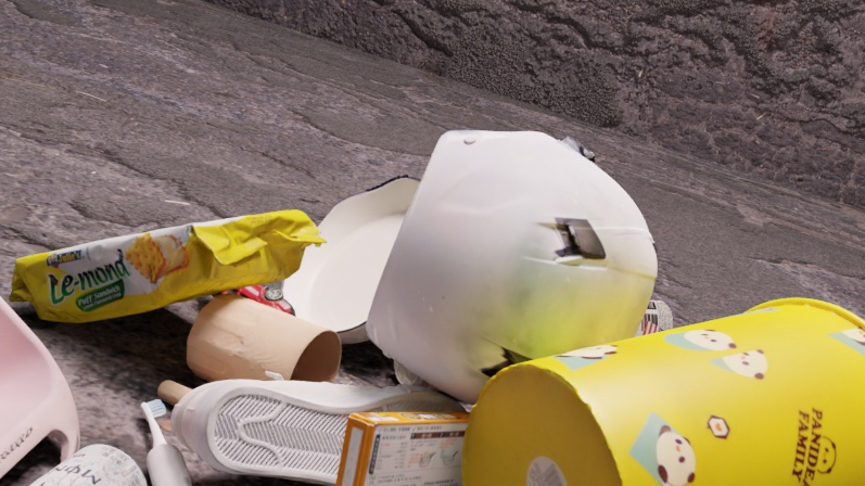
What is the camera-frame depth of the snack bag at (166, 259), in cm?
88.8
